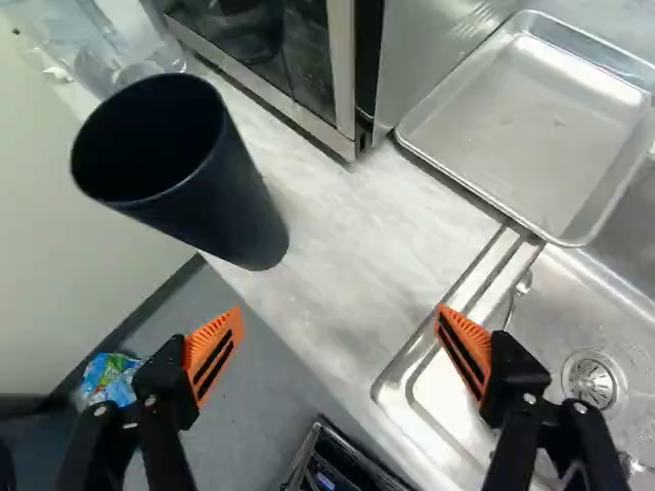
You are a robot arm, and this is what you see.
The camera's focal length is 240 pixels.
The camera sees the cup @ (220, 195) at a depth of 14 cm.
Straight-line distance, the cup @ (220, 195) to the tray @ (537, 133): 35 cm.
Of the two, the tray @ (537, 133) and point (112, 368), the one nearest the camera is the tray @ (537, 133).
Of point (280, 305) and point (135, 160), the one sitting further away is point (280, 305).
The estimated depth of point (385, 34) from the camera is 16 cm.
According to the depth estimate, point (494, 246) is 25 cm from the camera.
